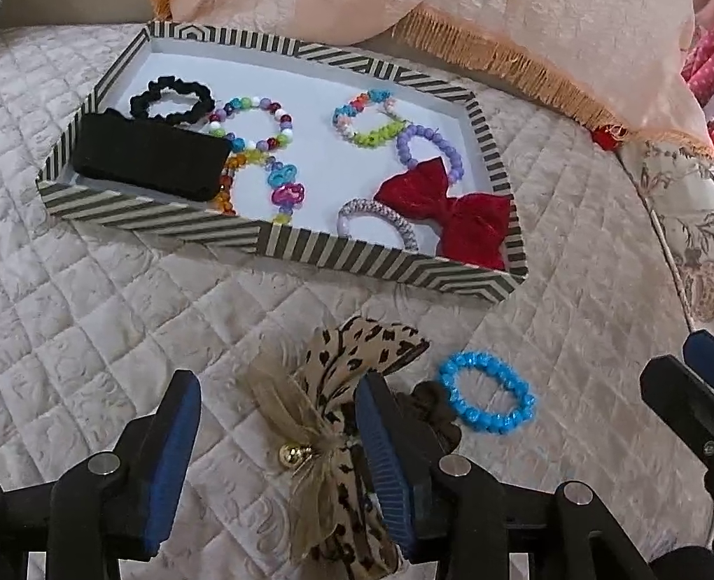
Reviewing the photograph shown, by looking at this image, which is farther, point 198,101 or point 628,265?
point 628,265

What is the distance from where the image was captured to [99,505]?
0.194ft

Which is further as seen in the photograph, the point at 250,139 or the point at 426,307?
the point at 250,139

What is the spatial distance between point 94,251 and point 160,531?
0.220 meters

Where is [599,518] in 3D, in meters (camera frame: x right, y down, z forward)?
(0.049, 0.043, 0.066)

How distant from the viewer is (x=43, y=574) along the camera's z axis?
0.135 meters

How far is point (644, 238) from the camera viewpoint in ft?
1.513

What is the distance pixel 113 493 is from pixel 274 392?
140 mm

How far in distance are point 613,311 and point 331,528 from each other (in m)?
0.323

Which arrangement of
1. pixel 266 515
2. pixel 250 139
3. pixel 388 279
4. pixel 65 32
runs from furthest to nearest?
pixel 65 32, pixel 250 139, pixel 388 279, pixel 266 515

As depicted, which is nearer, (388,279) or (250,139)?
(388,279)

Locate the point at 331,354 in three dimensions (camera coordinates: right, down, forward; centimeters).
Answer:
(-1.2, 3.2, 21.2)

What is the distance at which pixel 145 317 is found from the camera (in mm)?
222

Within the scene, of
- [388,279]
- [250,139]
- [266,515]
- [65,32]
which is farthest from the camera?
[65,32]

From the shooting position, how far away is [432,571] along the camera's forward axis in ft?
0.648

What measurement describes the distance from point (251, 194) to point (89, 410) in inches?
6.93

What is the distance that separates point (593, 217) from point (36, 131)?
0.548 meters

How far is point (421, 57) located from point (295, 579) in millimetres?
521

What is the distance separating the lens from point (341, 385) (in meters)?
0.208

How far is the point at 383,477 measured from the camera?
0.298 feet

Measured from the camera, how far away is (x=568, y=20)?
0.421 meters

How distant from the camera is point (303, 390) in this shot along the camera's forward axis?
206 mm

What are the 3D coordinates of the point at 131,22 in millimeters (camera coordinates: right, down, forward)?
(-259, -332, 402)
